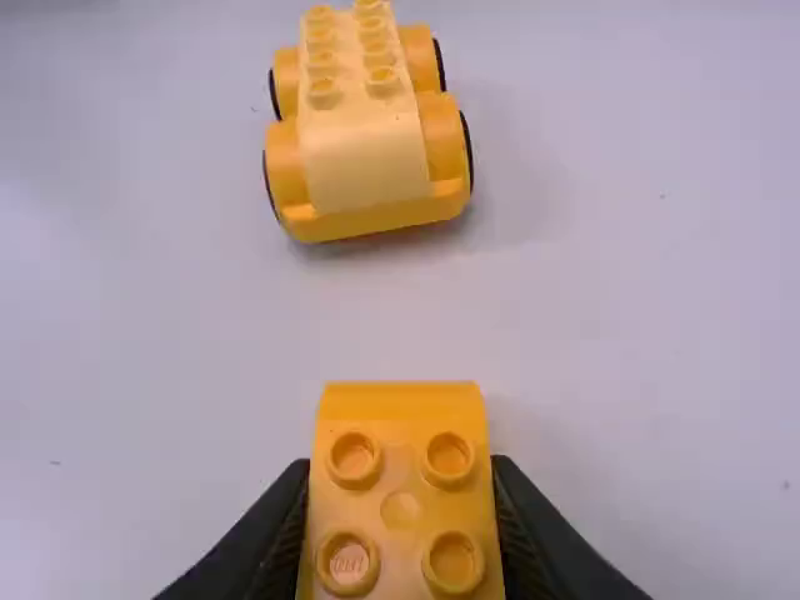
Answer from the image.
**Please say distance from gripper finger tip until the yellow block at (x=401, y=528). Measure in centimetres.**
1.3

